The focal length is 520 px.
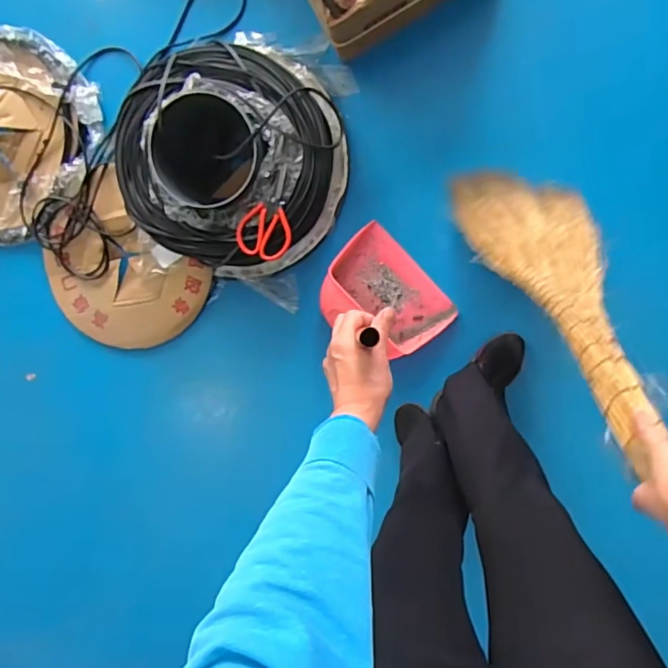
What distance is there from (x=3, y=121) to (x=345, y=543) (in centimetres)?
121.2

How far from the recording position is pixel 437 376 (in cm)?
118.3

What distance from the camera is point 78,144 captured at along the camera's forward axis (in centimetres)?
115.4

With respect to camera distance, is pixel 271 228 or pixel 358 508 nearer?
pixel 358 508

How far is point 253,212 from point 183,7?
0.502 meters

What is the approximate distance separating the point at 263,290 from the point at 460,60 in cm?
63.1

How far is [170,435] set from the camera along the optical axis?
1513mm

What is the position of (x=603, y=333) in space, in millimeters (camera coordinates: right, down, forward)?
(364, 0, 708)

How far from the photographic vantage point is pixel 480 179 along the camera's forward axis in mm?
1026

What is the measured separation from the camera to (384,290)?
1.124m

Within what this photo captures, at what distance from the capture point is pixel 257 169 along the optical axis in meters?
0.957

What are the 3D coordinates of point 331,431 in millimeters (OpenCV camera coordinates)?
(-2, 85, 461)

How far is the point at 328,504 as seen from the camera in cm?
39.7

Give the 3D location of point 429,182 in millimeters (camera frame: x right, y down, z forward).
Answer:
(210, -334, 1159)

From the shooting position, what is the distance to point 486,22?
1040 millimetres

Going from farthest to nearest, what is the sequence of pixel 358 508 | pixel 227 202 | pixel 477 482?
pixel 227 202
pixel 477 482
pixel 358 508

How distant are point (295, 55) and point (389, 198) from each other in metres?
0.347

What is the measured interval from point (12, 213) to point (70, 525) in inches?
35.49

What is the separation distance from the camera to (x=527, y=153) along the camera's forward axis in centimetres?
143.9

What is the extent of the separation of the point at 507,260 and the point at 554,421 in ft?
1.021

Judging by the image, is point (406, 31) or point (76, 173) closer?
point (406, 31)

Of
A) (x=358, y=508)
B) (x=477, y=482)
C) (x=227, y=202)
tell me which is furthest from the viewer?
(x=227, y=202)
